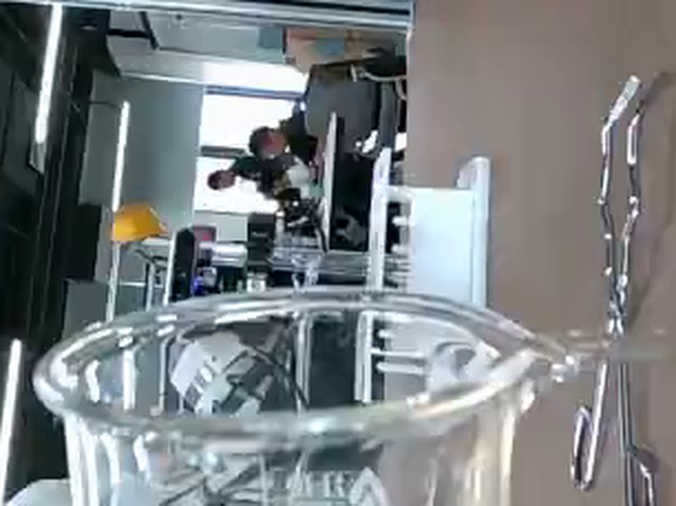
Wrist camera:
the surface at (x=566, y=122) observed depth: 559 millimeters
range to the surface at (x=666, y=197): 404 millimeters
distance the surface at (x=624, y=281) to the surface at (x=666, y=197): 55 millimeters
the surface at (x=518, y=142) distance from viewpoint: 675 millimeters
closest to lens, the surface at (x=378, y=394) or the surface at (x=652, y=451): The surface at (x=378, y=394)
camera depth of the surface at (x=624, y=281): 440 millimeters
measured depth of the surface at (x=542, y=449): 570 millimeters
